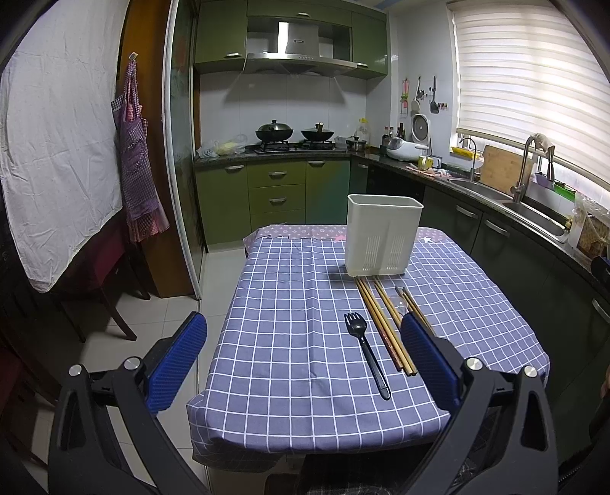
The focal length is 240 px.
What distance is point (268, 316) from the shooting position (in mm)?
385

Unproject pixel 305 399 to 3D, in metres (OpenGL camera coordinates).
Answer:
(0.003, -0.188, -0.252)

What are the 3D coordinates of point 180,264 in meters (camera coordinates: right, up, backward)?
(-0.774, -0.097, -1.342)

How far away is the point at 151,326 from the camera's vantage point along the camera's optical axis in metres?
1.195

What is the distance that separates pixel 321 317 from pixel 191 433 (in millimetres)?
278

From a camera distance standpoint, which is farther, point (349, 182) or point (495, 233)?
point (349, 182)

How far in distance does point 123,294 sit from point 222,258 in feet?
2.982

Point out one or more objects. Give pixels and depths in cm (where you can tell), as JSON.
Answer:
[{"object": "white slotted utensil holder", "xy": [383, 234], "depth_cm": 43.3}, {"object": "dark wooden chair", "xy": [99, 289]}, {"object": "checked tablecloth", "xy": [289, 342], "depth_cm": 33.6}, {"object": "black plastic fork", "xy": [365, 352], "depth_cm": 31.7}]

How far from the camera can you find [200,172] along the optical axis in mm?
1605

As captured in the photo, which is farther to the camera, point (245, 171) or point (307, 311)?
point (245, 171)

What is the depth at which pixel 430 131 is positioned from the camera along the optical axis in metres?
1.566

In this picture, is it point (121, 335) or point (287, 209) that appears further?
point (287, 209)

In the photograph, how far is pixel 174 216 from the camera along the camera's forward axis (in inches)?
46.48

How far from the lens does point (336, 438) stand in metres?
0.201

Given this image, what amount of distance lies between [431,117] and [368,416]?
6.839 feet

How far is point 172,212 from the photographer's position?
3.819 ft

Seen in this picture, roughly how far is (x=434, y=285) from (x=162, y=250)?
4.646ft

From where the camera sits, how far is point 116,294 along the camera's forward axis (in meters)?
1.397
